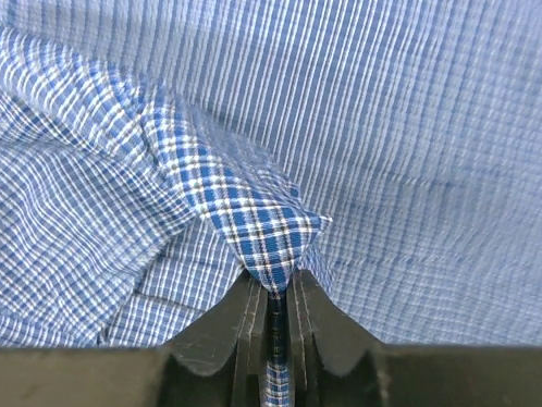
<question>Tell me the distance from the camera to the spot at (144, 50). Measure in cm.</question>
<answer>25.8 cm.</answer>
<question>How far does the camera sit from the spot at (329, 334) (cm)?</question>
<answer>8.3 cm.</answer>
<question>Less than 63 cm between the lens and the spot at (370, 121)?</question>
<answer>Yes.</answer>
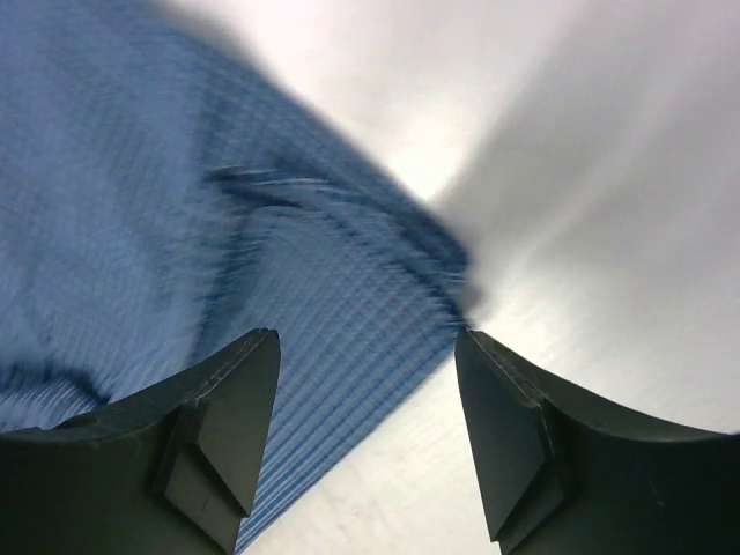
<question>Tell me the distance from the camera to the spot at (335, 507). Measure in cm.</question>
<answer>27.5 cm.</answer>
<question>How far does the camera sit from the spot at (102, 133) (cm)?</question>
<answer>23.7 cm.</answer>
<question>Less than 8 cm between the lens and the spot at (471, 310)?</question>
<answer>No.</answer>
